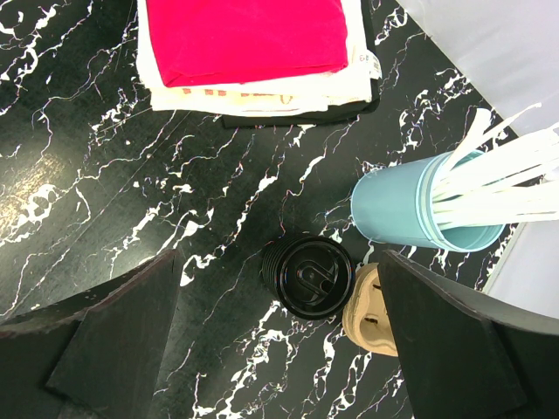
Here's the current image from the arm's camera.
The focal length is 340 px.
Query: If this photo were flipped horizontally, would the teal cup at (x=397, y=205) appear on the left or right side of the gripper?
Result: left
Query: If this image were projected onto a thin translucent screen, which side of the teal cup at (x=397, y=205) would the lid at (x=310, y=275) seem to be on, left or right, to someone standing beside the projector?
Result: left
